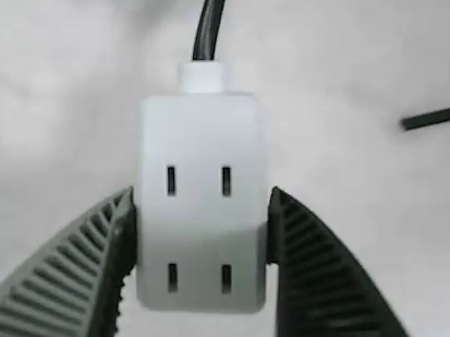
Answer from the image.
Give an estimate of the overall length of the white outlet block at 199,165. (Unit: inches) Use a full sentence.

The length of the white outlet block at 199,165 is about 1.9 in.

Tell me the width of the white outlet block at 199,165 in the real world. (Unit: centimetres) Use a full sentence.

The estimated width of the white outlet block at 199,165 is 2.9 cm.

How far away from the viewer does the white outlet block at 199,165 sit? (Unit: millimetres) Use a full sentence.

The z-distance from the camera to the white outlet block at 199,165 is 111 mm.

